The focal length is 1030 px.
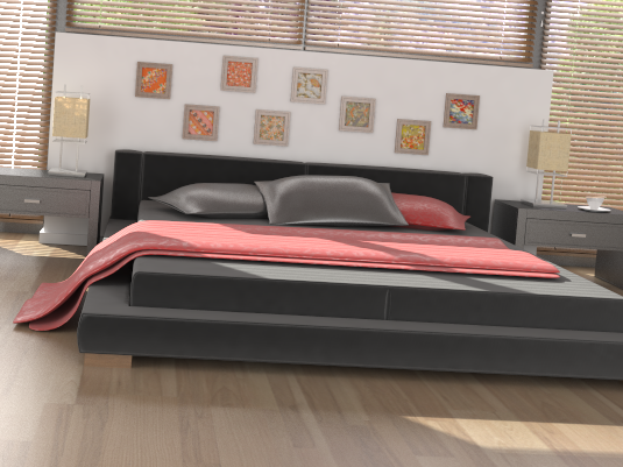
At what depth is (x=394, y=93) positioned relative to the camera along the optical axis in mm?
6004

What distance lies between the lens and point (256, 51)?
5845 millimetres

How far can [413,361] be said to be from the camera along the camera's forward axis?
3670 millimetres

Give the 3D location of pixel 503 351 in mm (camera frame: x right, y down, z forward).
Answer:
(668, 407, 3709)

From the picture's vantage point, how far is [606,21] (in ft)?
21.0

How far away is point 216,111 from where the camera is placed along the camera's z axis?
5.85 meters

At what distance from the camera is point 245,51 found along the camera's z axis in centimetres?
583

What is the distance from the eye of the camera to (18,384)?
325 cm

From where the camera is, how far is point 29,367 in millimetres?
3445

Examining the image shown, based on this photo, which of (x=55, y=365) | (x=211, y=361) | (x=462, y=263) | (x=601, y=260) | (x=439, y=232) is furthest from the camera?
(x=601, y=260)

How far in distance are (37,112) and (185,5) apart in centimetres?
108

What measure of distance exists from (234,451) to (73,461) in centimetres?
44

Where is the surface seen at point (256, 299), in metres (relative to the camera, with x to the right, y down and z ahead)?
(-0.20, 0.24, 3.71)

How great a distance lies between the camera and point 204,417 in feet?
10.2

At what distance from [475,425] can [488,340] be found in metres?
0.48

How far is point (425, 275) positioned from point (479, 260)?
30cm

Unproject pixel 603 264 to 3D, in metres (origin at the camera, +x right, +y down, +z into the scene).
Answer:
(1.70, 0.18, 6.19)

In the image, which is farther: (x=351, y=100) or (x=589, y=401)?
(x=351, y=100)

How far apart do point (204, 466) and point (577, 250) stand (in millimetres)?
4363

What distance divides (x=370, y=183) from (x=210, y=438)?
2.66 m

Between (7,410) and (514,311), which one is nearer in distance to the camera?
(7,410)

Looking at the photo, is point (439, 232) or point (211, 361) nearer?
point (211, 361)

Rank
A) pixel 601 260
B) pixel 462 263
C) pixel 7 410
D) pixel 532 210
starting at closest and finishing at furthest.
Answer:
pixel 7 410 < pixel 462 263 < pixel 532 210 < pixel 601 260
